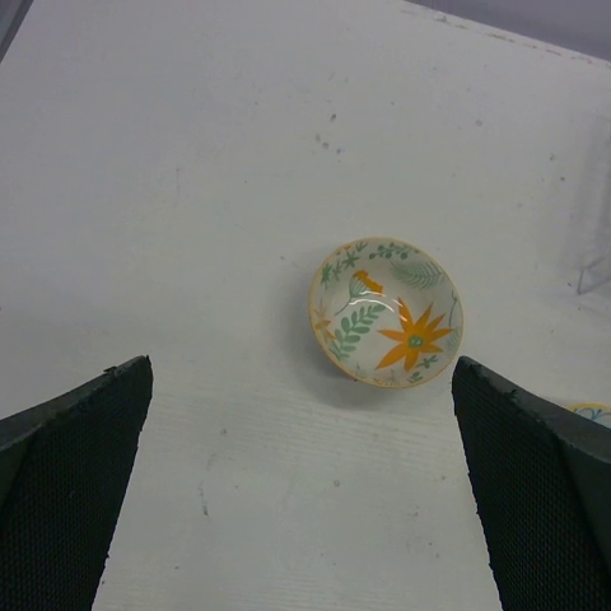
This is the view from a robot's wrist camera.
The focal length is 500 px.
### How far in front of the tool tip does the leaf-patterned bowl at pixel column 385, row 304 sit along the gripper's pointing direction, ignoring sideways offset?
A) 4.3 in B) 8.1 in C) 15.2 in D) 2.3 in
B

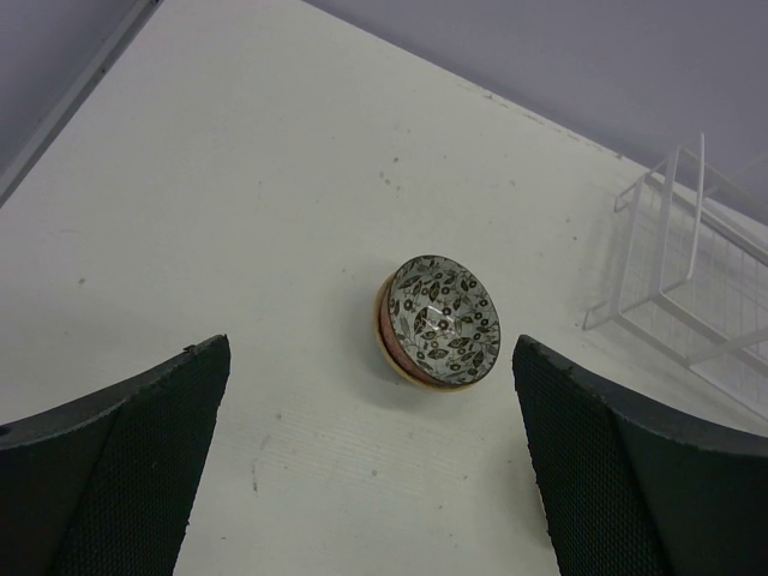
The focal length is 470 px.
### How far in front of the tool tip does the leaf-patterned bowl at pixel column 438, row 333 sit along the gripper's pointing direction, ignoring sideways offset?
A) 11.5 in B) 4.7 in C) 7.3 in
C

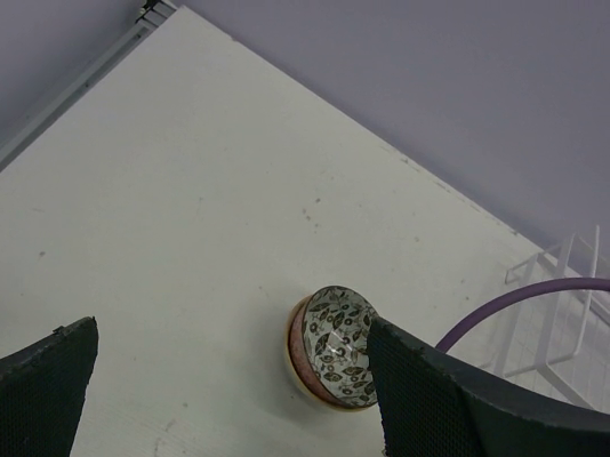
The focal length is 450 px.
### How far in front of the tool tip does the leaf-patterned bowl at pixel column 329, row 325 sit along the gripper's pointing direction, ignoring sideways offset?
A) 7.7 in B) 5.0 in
A

